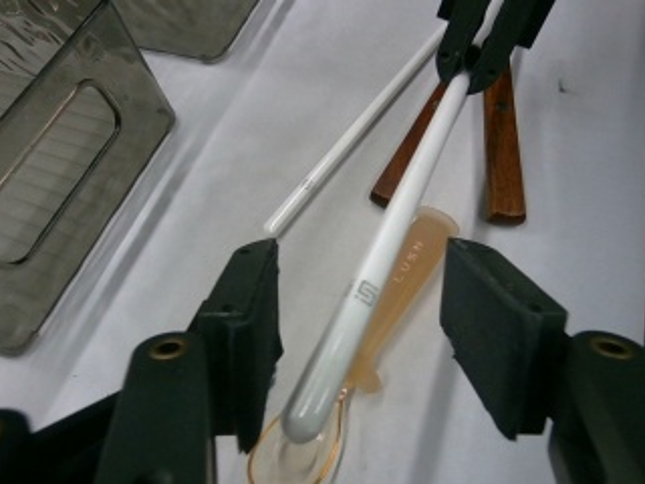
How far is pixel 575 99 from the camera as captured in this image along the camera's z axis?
0.22 m

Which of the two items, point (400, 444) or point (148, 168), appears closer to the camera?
point (400, 444)

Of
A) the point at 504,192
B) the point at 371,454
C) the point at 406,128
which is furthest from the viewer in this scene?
the point at 406,128

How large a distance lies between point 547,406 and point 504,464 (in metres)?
0.10

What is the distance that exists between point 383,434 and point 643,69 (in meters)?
0.23

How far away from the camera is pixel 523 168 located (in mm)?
210

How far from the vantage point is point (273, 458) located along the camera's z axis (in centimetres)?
16.7

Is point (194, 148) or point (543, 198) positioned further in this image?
point (194, 148)

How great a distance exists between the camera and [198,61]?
10.67 inches

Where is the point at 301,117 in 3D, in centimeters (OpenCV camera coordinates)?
(-1.2, -6.8, 24.1)

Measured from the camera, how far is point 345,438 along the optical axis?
0.17 metres

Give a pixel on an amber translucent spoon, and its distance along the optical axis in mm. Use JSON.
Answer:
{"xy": [408, 277], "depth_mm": 177}

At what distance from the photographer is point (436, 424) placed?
0.17 meters

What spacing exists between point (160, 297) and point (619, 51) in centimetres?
27.2

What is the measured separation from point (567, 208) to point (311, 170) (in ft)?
0.40

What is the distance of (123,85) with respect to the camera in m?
0.20

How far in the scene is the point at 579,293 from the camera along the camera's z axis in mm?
180

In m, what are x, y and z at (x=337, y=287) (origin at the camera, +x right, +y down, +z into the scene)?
(0.007, 0.020, 0.195)
